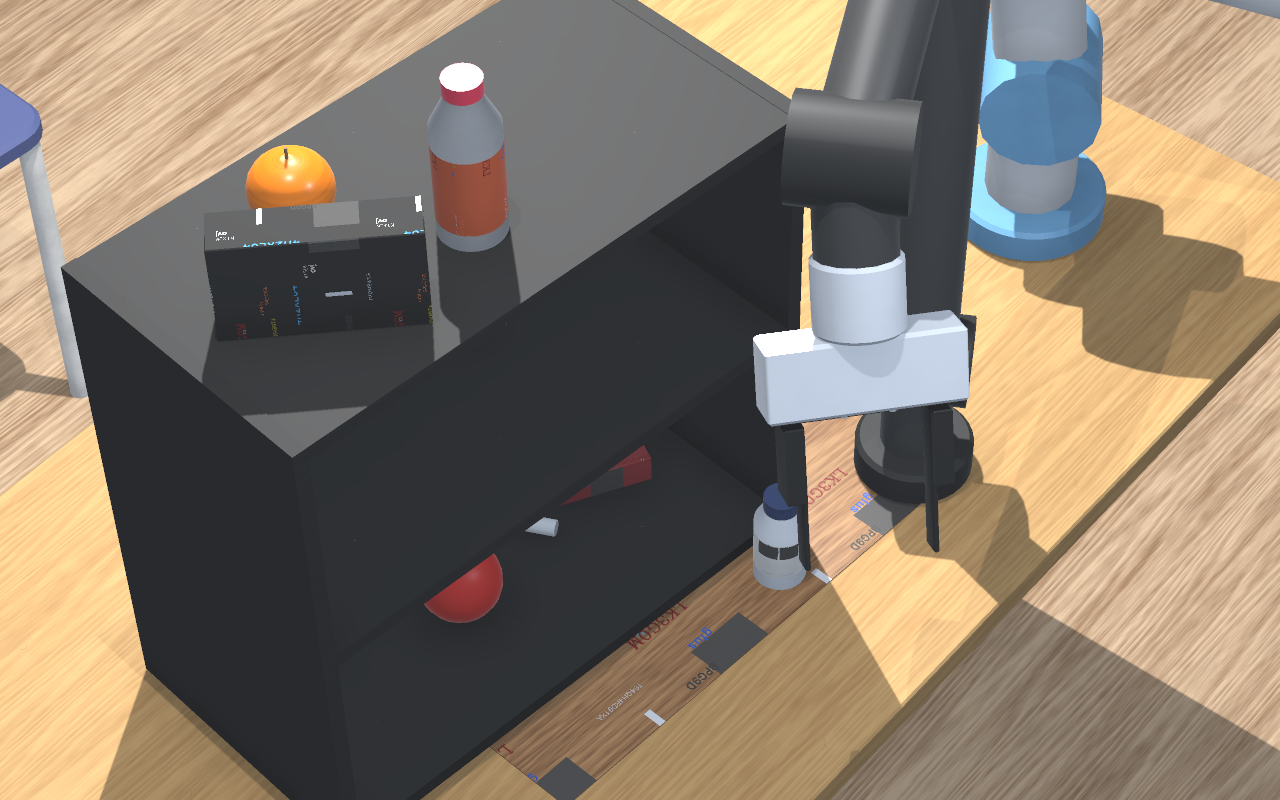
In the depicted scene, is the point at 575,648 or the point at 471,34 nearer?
the point at 471,34

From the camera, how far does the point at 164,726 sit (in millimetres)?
2438

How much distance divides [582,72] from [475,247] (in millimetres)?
206

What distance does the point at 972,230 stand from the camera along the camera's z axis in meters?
2.794

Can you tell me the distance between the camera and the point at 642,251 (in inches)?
97.14

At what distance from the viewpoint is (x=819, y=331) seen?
2.029 m

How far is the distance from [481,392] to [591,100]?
255 mm

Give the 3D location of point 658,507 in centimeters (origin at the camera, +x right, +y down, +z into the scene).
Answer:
(1.6, 9.1, 257.1)

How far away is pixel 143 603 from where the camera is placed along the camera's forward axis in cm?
239.6

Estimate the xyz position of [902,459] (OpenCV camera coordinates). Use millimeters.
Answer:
(223, 50, 2576)

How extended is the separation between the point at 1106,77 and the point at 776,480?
1931mm

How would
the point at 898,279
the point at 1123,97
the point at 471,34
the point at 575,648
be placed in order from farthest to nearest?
1. the point at 1123,97
2. the point at 575,648
3. the point at 471,34
4. the point at 898,279

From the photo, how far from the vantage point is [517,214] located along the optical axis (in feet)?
7.141

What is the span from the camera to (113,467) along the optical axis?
7.488ft

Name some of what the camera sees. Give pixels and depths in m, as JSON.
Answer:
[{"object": "bottle", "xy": [467, 163], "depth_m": 2.090}]

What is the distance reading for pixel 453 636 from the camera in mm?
2478

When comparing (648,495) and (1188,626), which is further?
(1188,626)

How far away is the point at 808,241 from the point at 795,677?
51.2 cm
